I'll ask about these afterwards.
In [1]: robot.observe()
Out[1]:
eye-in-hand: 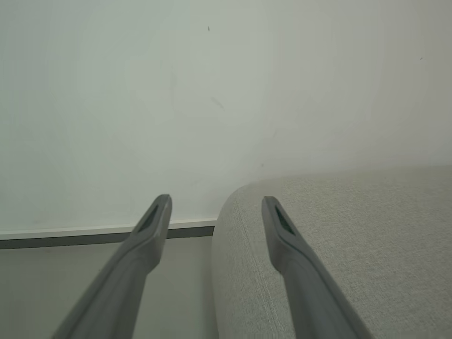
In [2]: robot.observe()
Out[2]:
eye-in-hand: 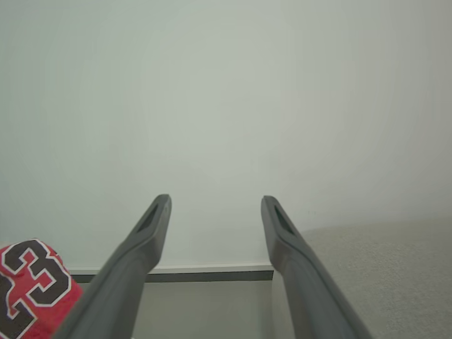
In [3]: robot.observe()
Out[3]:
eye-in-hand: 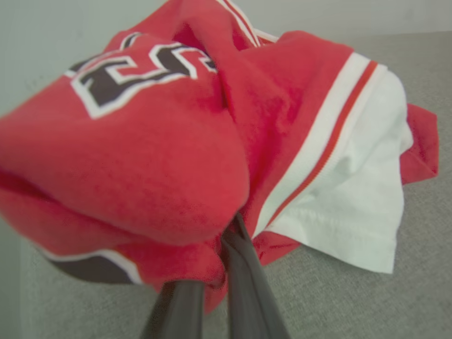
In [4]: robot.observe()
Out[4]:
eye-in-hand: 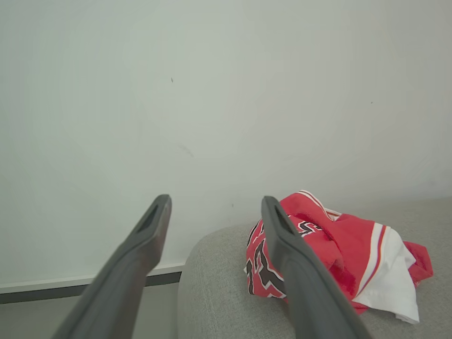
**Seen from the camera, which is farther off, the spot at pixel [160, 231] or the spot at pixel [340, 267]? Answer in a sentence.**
Of the spot at pixel [160, 231] and the spot at pixel [340, 267], the more remote from the camera is the spot at pixel [340, 267].

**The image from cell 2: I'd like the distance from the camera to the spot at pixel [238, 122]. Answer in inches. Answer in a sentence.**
The camera depth at the spot at pixel [238, 122] is 26.3 in.

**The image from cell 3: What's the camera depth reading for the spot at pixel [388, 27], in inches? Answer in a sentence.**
Along the camera's viewing axis, the spot at pixel [388, 27] is 22.1 in out.

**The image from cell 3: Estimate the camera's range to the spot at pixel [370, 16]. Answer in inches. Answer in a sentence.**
The picture puts the spot at pixel [370, 16] at a depth of 20.9 in.

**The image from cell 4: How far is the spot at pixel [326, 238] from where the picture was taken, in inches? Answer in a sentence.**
The camera depth at the spot at pixel [326, 238] is 8.9 in.

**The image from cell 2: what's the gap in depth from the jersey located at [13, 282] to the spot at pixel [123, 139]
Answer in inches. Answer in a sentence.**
Subtracting the depth of the jersey located at [13, 282] from that of the spot at pixel [123, 139] gives 18.7 in.

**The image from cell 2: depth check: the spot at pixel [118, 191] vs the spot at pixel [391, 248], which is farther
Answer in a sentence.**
Of the spot at pixel [118, 191] and the spot at pixel [391, 248], the more distant from the viewpoint is the spot at pixel [118, 191].

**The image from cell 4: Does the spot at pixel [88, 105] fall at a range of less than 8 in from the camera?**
No.

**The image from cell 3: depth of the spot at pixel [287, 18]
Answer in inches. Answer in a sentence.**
The picture puts the spot at pixel [287, 18] at a depth of 18.5 in.

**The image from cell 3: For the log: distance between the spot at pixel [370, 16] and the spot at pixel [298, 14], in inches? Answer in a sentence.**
distance from the spot at pixel [370, 16] to the spot at pixel [298, 14] is roughly 7.7 in

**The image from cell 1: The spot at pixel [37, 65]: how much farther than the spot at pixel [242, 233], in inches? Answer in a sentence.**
The depth gap between the spot at pixel [242, 233] and the farther spot at pixel [37, 65] is 6.7 in.

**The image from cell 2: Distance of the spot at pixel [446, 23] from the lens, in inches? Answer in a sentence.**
Relative to the camera, the spot at pixel [446, 23] sits at a depth of 22.5 in.

